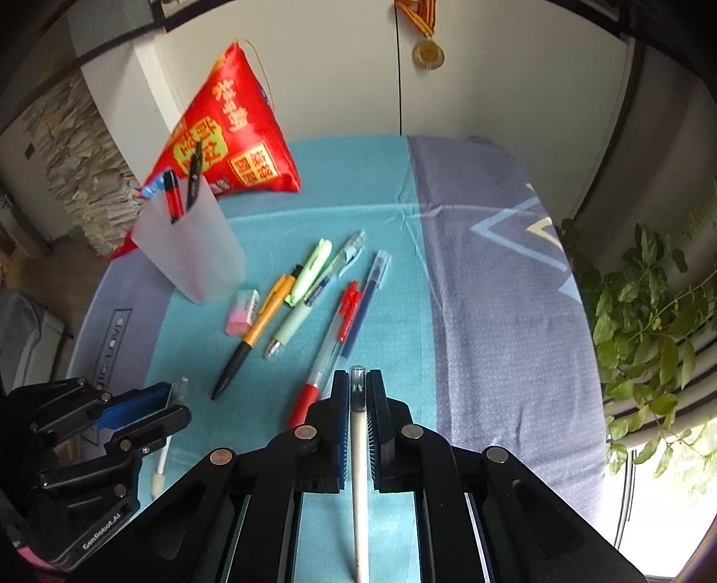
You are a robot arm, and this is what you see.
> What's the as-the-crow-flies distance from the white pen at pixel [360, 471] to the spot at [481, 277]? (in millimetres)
180 mm
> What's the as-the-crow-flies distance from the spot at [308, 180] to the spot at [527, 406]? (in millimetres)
322 mm
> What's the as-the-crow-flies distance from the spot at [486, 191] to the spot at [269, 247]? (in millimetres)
244 mm
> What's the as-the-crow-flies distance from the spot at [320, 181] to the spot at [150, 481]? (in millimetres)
358 mm
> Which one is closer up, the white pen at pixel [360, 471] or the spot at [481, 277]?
The white pen at pixel [360, 471]
